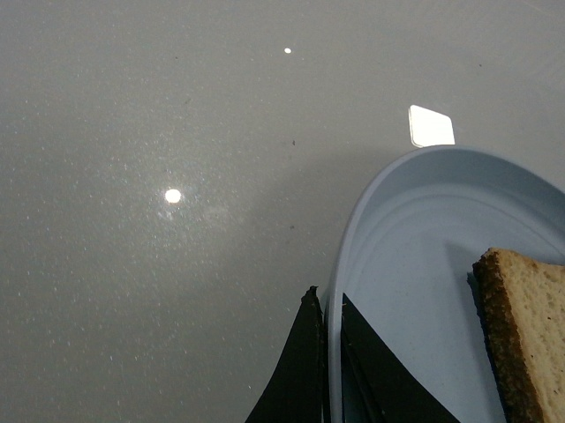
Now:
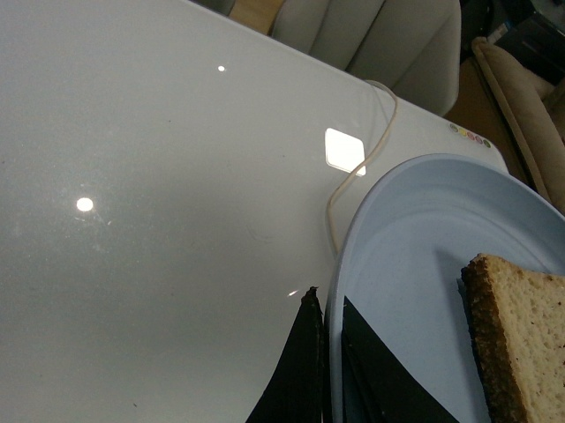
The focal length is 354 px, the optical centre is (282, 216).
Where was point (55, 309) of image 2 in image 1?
out of view
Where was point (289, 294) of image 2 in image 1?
out of view
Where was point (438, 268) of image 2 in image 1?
moved
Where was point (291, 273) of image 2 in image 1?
out of view
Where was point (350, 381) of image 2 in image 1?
on the gripper
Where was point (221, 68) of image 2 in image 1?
out of view
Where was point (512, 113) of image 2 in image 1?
out of view
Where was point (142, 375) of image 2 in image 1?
out of view
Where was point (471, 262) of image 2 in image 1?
moved
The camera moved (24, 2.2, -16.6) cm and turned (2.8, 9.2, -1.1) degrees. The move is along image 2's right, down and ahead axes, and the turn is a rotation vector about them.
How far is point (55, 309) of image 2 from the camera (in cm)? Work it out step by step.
Match in image 1: out of view, so can't triangulate
Depth ≈ 29.0 cm
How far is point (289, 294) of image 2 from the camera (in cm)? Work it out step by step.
Match in image 1: out of view, so can't triangulate
Depth ≈ 40.0 cm
